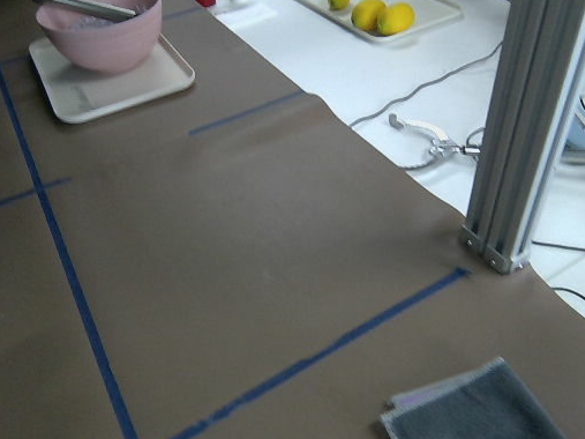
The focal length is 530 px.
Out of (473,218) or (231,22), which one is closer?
(473,218)

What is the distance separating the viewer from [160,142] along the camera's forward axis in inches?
29.29

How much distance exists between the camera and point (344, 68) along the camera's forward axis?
3.484ft

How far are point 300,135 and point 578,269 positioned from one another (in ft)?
1.303

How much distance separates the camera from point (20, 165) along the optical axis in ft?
2.385

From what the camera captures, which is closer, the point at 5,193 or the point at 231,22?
the point at 5,193

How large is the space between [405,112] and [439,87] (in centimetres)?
10.9

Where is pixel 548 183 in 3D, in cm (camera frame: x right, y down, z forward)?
(22.4, -3.2, 46.2)

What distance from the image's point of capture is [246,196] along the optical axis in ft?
2.131

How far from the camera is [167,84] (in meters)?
0.855

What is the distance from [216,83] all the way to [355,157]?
0.966 ft

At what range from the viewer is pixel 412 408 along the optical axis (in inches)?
17.03

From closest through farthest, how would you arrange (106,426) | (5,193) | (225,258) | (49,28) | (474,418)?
1. (474,418)
2. (106,426)
3. (225,258)
4. (5,193)
5. (49,28)

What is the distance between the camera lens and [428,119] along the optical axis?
0.921 metres

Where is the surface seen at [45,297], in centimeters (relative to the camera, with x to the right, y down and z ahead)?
(-25.5, 8.0, 55.7)

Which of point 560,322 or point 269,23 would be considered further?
point 269,23

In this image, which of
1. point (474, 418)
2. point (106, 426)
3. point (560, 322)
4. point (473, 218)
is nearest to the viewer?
point (474, 418)

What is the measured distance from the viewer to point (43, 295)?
1.833ft

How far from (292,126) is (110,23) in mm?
380

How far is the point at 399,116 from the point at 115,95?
475mm

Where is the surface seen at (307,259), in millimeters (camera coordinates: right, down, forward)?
(16, 42, 570)

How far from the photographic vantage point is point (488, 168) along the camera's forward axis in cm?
48.8

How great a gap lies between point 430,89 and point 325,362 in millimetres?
668
